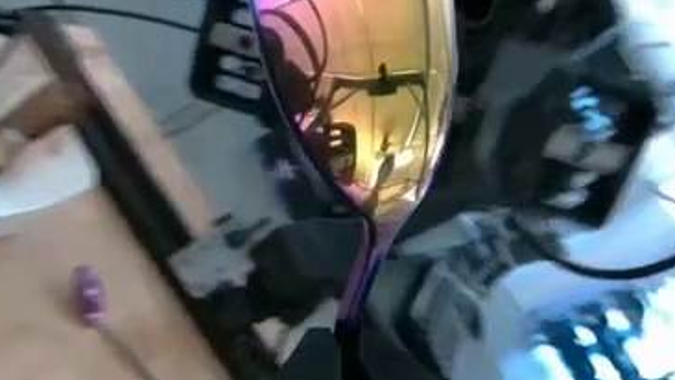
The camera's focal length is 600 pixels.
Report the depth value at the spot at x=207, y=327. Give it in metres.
0.599 m
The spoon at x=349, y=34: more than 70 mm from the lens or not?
Yes
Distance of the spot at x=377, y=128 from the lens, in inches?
4.0 in
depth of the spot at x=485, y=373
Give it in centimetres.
119.5 cm
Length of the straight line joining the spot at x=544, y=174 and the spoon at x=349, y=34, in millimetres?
165 mm
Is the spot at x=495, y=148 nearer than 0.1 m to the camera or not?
No
